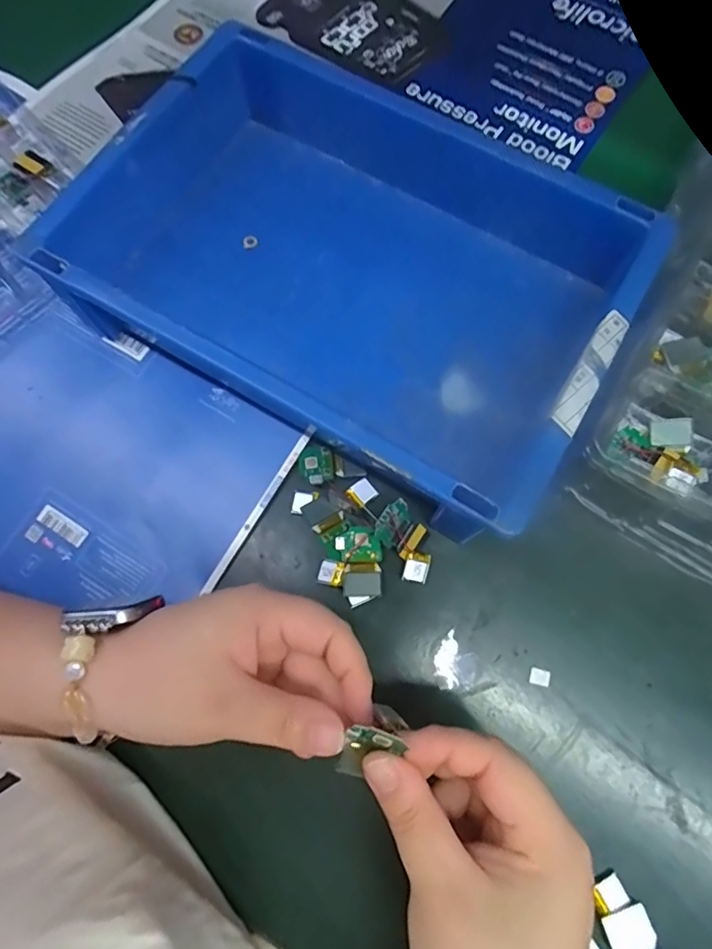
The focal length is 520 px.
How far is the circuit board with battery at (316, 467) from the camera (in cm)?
30.8
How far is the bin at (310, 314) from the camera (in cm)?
31.2
